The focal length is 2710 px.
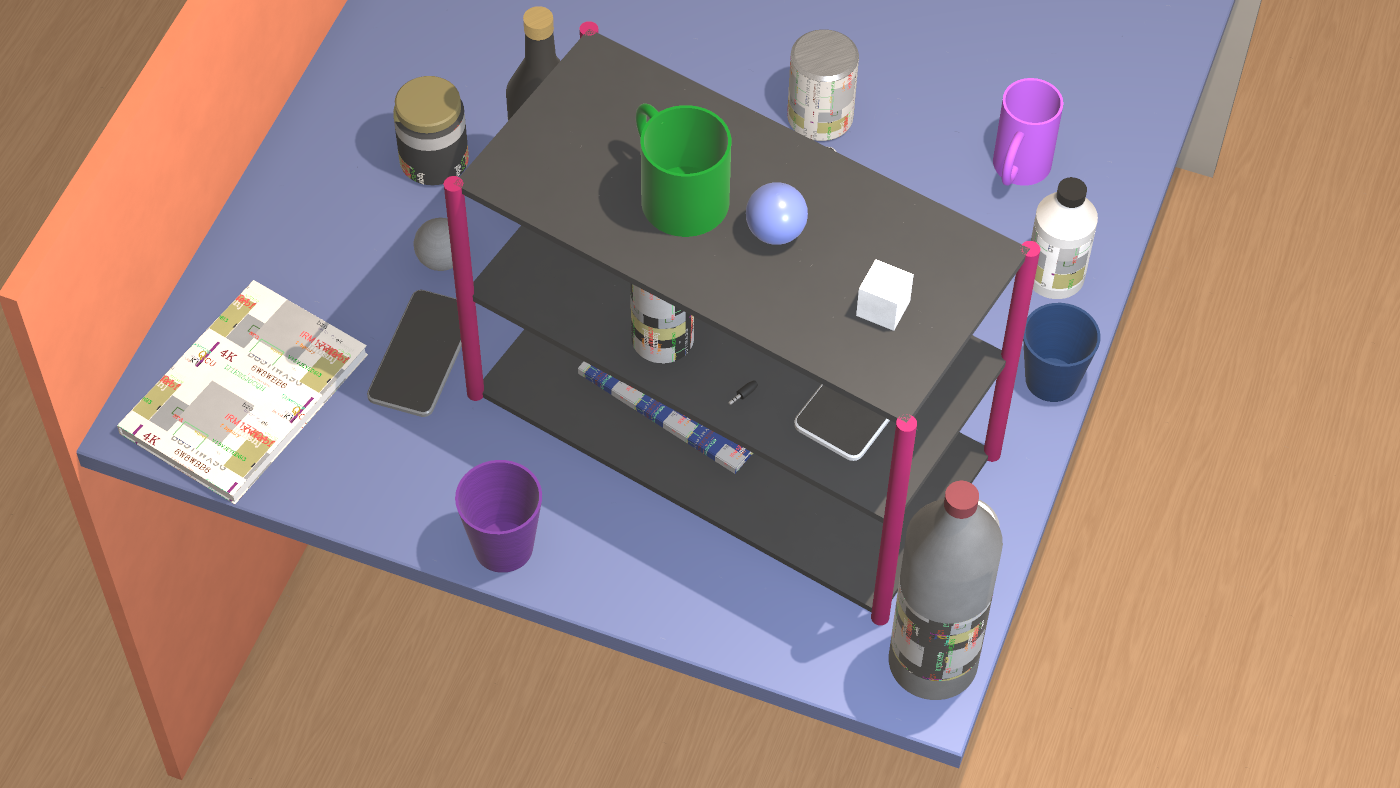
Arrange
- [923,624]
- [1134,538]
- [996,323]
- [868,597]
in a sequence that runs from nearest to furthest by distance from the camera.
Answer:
[923,624] < [868,597] < [996,323] < [1134,538]

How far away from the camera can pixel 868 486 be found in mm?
2553

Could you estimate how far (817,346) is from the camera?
243.1 centimetres

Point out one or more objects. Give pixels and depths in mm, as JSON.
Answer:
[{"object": "phone", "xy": [419, 355], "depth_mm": 2840}, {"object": "mug", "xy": [1027, 131], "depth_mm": 2905}]

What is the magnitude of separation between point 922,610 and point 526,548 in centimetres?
41.9

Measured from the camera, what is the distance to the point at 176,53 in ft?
8.903

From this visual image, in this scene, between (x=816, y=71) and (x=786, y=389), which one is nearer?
(x=786, y=389)

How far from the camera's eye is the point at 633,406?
2.801 metres

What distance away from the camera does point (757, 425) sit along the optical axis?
8.496 feet

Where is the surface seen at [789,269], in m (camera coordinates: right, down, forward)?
(0.082, -0.114, 2.478)

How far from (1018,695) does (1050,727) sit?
5.9cm

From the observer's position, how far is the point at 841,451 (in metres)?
2.566

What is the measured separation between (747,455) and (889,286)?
0.407 meters

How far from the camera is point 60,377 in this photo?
105.82 inches

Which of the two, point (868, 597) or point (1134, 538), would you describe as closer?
point (868, 597)

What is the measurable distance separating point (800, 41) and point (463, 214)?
0.556 m

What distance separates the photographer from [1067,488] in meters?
3.660

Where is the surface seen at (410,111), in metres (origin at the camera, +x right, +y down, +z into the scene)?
(-0.309, -0.301, 2.895)
